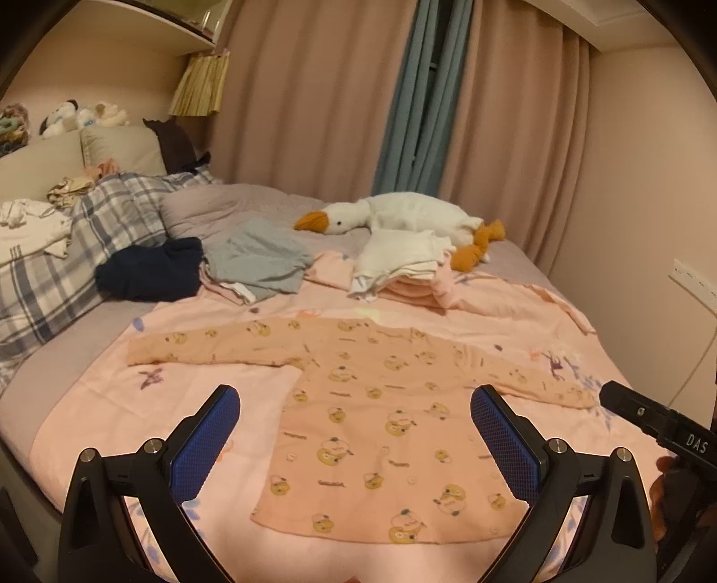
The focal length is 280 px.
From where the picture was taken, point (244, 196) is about 45.7 inches away.
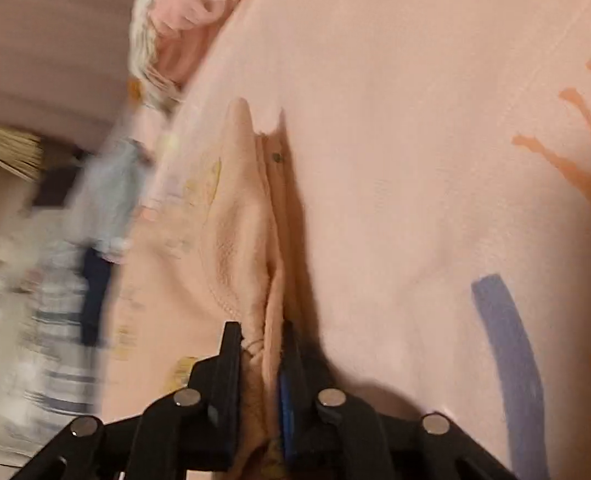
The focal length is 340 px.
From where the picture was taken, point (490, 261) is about 3.1 inches away.
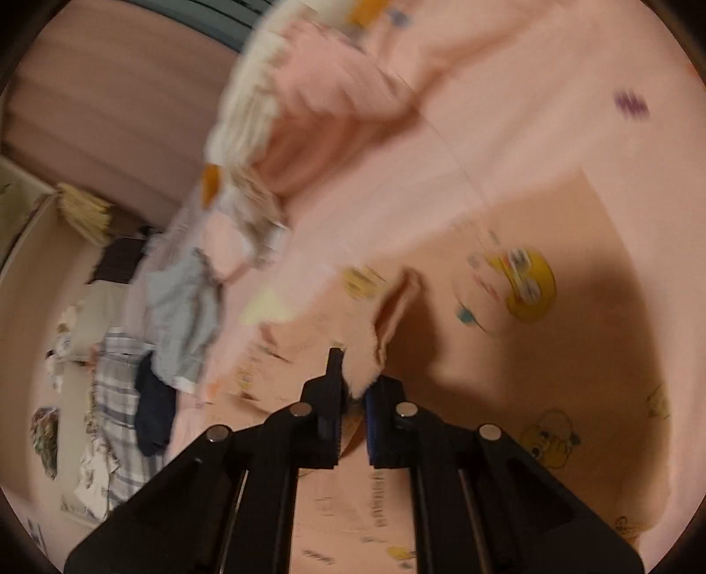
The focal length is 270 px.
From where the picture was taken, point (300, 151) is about 9.3 inches away.
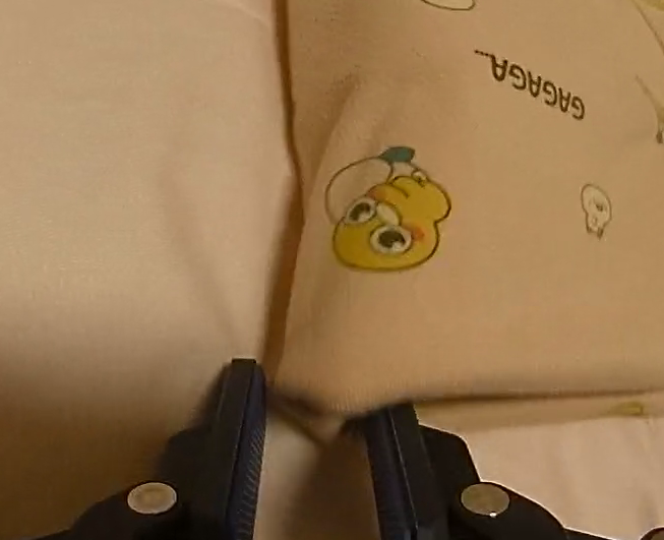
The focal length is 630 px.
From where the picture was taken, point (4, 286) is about 4.1 inches away.
